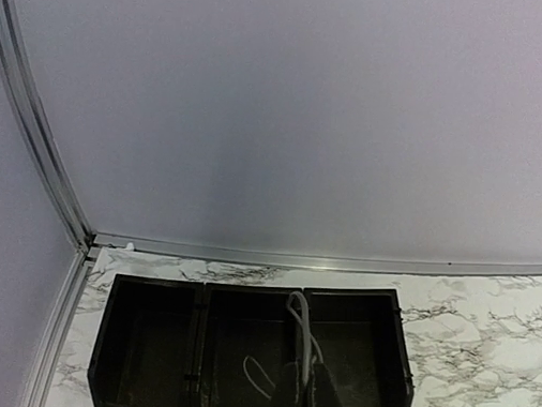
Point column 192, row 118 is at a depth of 16.5 in.
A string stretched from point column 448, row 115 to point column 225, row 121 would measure 10.3 in.
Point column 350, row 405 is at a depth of 15.8 in.
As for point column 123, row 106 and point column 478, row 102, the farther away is point column 123, row 106.
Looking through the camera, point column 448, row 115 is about 14.8 in away.
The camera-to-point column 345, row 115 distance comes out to 15.6 in.
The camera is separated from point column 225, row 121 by 16.5 in.
